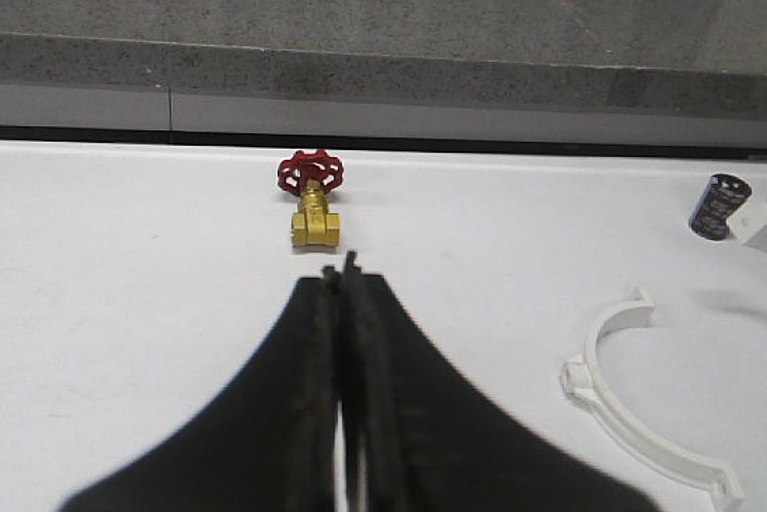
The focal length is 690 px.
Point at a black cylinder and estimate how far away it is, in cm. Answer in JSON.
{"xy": [725, 192], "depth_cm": 52.9}
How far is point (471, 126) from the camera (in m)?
0.617
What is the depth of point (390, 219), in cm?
54.1
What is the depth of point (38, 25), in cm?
53.5
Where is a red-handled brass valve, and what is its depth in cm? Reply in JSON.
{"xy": [309, 176], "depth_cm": 53.0}
